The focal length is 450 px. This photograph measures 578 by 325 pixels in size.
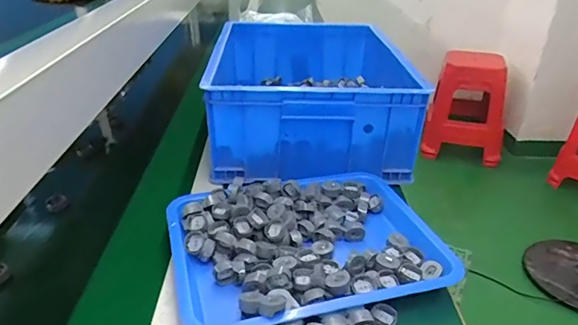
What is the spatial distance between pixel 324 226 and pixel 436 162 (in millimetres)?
1815

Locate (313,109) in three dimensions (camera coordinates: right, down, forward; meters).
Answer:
(0.037, -0.079, 0.671)

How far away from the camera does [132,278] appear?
2.041 ft

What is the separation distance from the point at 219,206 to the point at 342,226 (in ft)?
0.56

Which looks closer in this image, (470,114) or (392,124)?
(392,124)

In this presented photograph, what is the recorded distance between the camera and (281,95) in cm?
66.2

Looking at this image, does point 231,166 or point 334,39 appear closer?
point 231,166

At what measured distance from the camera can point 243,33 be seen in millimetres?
1022

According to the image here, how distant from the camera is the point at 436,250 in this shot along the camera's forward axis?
563mm

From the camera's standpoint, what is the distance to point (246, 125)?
689mm

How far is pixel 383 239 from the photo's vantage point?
0.62m

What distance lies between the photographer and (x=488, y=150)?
7.053ft

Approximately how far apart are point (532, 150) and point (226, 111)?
1943 mm

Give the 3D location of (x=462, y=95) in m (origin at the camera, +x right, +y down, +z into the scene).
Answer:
(0.838, -0.321, 2.155)

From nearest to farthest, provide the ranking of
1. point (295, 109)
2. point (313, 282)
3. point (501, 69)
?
point (313, 282)
point (295, 109)
point (501, 69)

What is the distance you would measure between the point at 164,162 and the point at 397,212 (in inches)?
16.28

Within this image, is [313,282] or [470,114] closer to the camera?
[313,282]

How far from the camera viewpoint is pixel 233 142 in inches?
27.64

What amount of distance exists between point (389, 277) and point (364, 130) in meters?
0.26

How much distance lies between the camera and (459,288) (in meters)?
1.48

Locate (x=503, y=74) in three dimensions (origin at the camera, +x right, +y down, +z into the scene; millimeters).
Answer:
(1008, -416, 2104)

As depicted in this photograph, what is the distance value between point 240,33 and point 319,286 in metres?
0.69

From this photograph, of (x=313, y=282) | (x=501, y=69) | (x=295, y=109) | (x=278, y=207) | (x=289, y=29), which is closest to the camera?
(x=313, y=282)
